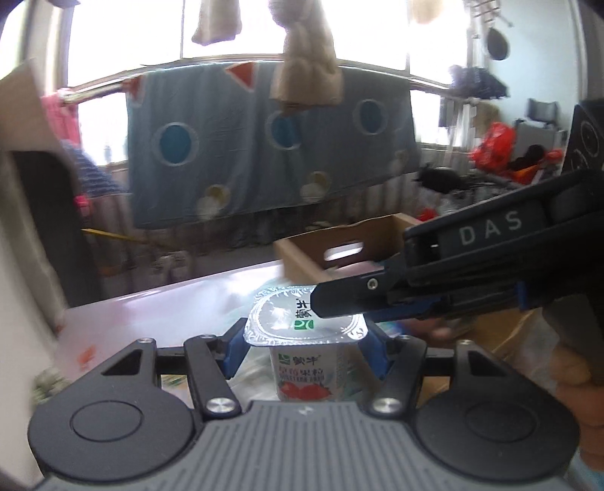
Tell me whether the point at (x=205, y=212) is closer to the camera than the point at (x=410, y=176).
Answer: Yes.
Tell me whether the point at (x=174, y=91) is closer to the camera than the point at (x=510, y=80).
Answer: Yes.
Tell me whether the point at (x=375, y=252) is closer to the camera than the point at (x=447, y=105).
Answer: Yes.
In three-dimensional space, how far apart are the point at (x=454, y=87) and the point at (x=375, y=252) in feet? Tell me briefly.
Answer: approx 5.6 ft
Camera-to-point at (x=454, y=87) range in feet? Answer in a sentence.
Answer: The camera is 5.0 ft from the point at (x=454, y=87).
